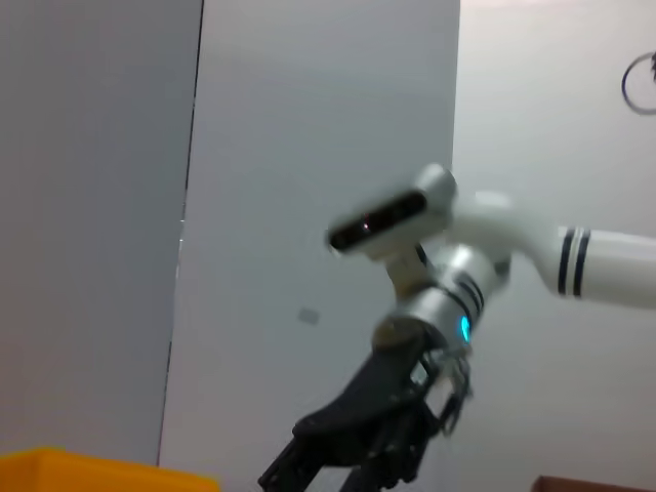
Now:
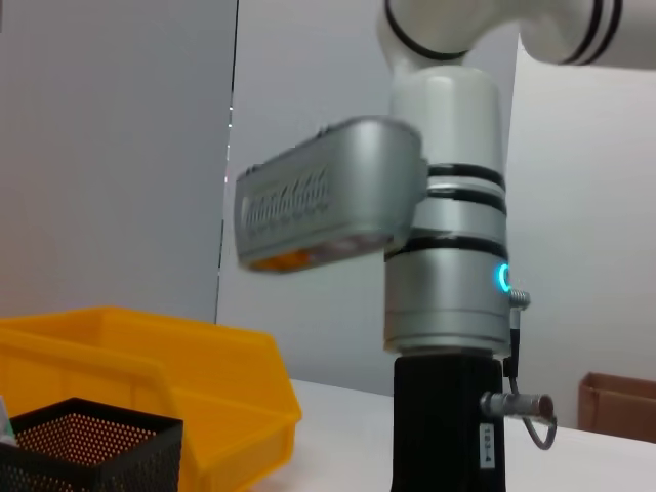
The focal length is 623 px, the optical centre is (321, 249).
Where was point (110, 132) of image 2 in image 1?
[59, 266]
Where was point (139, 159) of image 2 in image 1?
[88, 289]
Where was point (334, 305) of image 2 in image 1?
[282, 428]
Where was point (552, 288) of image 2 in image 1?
[499, 390]
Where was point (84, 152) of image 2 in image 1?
[32, 287]
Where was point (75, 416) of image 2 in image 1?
out of view
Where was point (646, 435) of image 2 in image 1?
out of view
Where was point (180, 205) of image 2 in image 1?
[127, 331]
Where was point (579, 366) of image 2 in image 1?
[530, 470]
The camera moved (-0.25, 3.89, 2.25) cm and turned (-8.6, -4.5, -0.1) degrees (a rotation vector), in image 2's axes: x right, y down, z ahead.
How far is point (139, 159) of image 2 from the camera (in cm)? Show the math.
Match in image 1: (88, 289)
Lens distortion: small
With the camera's turn undone = (88, 289) rotated by (8.6, 4.5, 0.1) degrees = (142, 195)
Parallax in y = 195 - 159 = 36 px
Pixels from centre = 195 - 249 = -54 px
Depth = (focal length * move down - pixels from centre * move ahead) / parallax = (623 * 3.89 - (-54) * 2.25) / 36 = (2423.47 - (-121.5)) / 36 = 2544.97 / 36 = 70.7 cm
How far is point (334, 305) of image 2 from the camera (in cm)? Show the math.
Match in image 1: (282, 428)
Lens distortion: small
With the camera's turn undone = (282, 428) rotated by (8.6, 4.5, 0.1) degrees = (331, 330)
Parallax in y = 330 - 305 = 25 px
Pixels from centre = 330 - 249 = 81 px
Depth = (focal length * move down - pixels from centre * move ahead) / parallax = (623 * 3.89 - 81 * 2.25) / 25 = (2423.47 - 182.25) / 25 = 2241.22 / 25 = 89.6 cm
